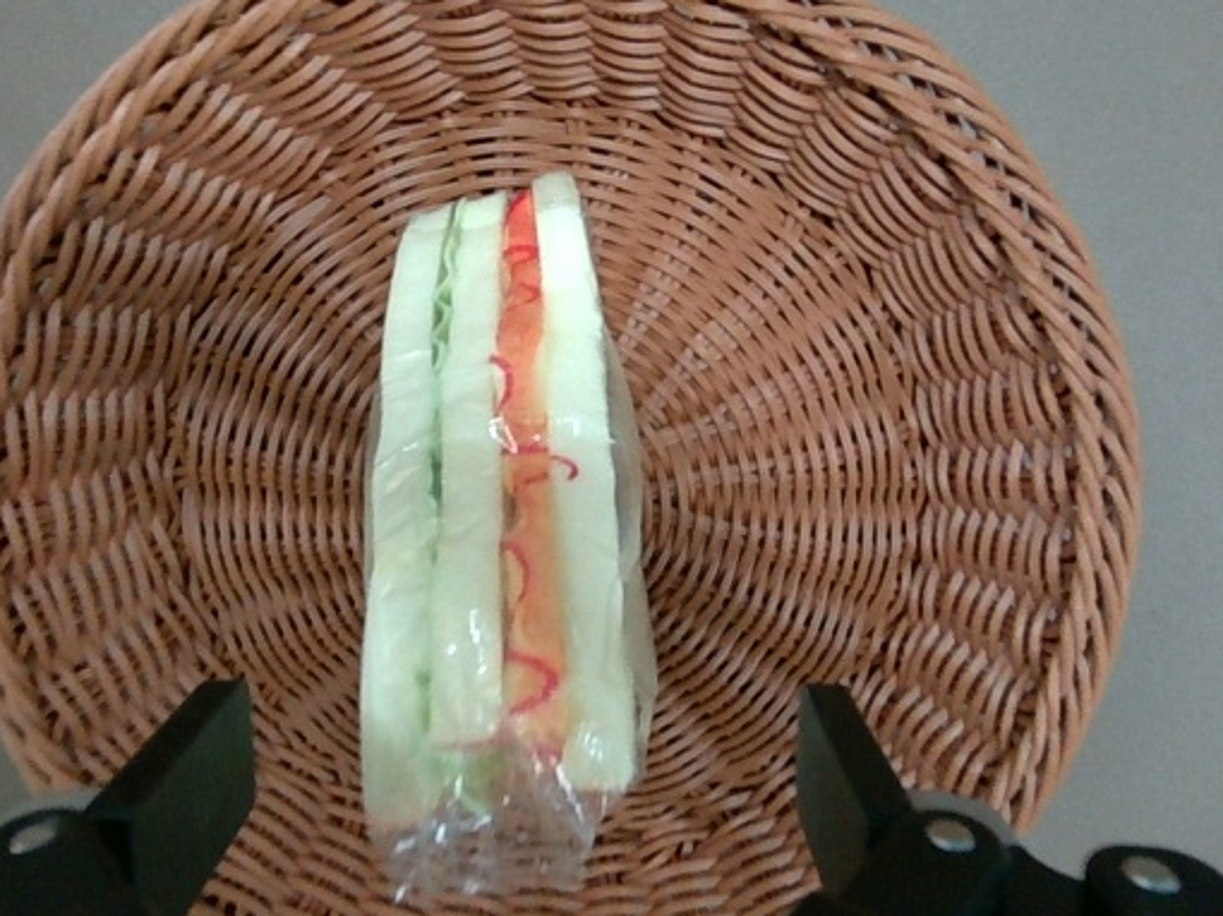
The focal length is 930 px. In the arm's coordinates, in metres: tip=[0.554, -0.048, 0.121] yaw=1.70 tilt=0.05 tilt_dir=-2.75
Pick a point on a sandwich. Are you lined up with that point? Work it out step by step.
Sandwich: at (502, 533)
Spot straight below the gripper: (532, 698)
Gap right in the picture: about -0.006 m
Gap up in the picture: about 0.027 m
Picture right, in the arm's axes = (cos(yaw), sin(yaw)) = (cos(1.70), sin(1.70)) = (-0.129, 0.992)
Picture up, in the arm's axes = (-sin(yaw), cos(yaw)) = (-0.992, -0.129)
Move = gap right * picture right + gap up * picture up = -0.006 * (-0.129, 0.992) + 0.027 * (-0.992, -0.129) = (-0.026, -0.009) m
Target = tip + move = (0.554, -0.048) + (-0.026, -0.009) = (0.528, -0.057) m
Length of the move = sqrt((-0.026)^2 + (-0.009)^2) = 0.028 m
Lined up (within 0.02 m)? 0.028 >= 0.02, so no
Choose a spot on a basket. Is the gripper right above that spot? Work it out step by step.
Basket: at (907, 416)
Spot straight below the gripper: (532, 698)
Gap right in the picture: about 0.099 m
Gap up in the picture: about 0.034 m
Picture right, in the arm's axes = (cos(yaw), sin(yaw)) = (cos(1.70), sin(1.70)) = (-0.129, 0.992)
Picture up, in the arm's axes = (-sin(yaw), cos(yaw)) = (-0.992, -0.129)
Move = gap right * picture right + gap up * picture up = 0.099 * (-0.129, 0.992) + 0.034 * (-0.992, -0.129) = (-0.046, 0.094) m
Target = tip + move = (0.554, -0.048) + (-0.046, 0.094) = (0.508, 0.046) m
Length of the move = sqrt((-0.046)^2 + 0.094^2) = 0.105 m
Lined up (within 0.02 m)? 0.105 >= 0.02, so no
